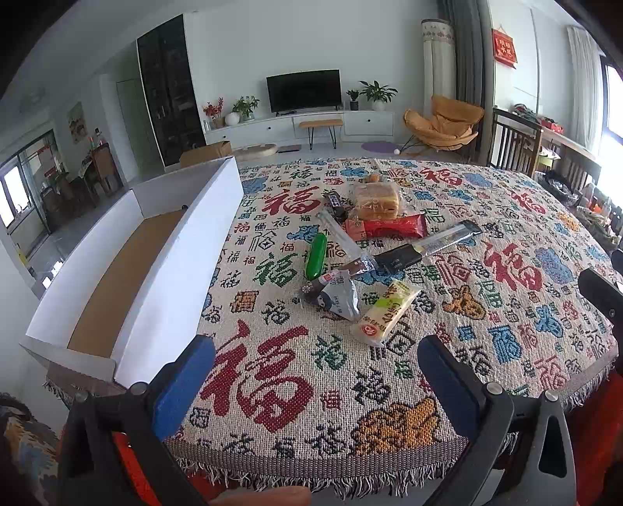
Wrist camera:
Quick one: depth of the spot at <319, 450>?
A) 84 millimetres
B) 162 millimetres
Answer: B
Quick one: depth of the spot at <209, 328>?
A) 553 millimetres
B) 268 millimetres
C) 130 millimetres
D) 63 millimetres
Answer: B
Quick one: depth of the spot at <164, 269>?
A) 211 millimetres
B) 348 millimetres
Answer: A
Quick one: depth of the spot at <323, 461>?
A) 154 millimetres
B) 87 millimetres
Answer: A
